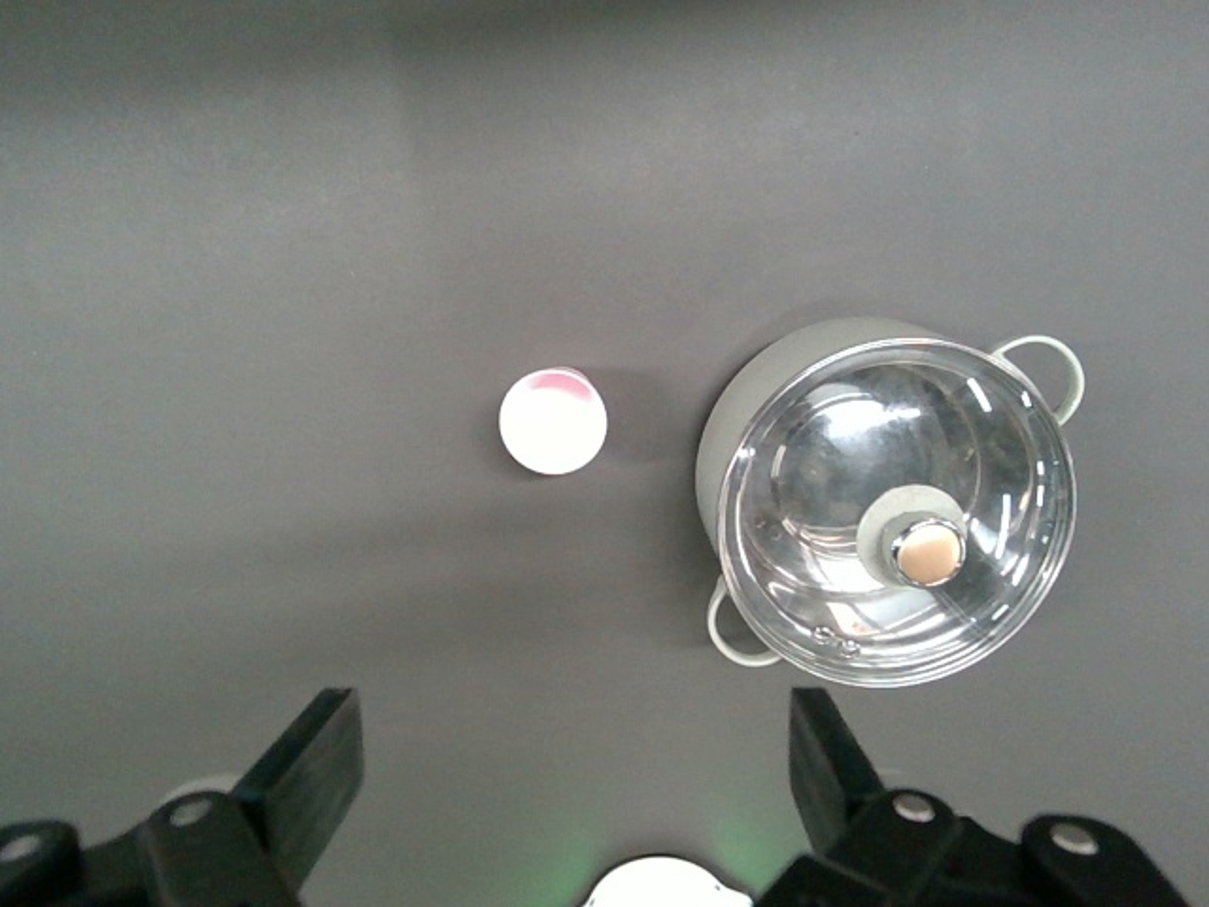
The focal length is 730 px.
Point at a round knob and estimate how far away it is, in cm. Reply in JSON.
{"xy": [930, 552], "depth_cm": 43.2}
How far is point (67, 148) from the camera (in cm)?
55.2
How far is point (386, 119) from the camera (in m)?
0.546
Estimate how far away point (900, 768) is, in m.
0.688
